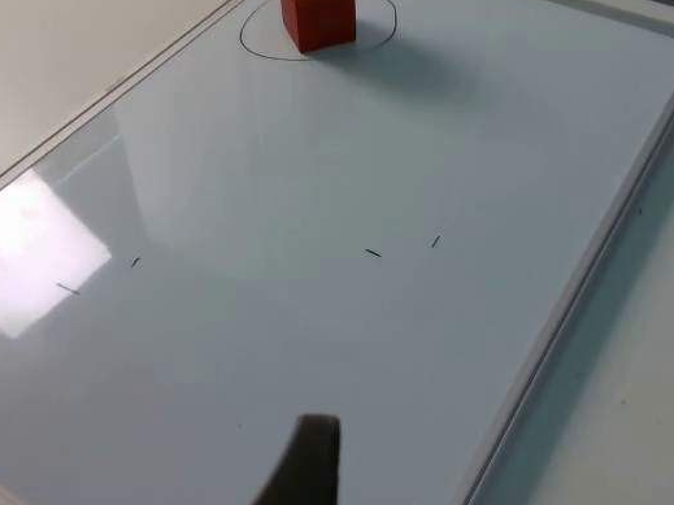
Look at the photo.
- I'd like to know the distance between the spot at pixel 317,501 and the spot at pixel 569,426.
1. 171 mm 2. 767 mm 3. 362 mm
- 3
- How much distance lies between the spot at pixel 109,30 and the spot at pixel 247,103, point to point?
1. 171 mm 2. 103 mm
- 1
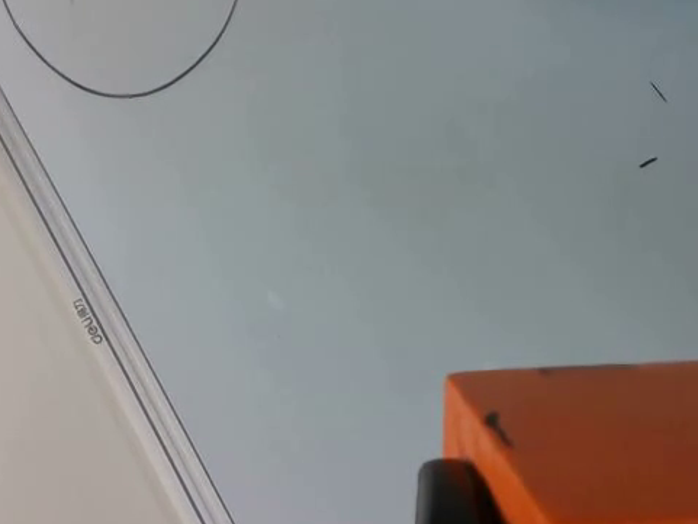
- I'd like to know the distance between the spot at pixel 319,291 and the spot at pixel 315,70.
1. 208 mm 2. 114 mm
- 2
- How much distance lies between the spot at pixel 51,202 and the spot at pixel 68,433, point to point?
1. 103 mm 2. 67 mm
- 1
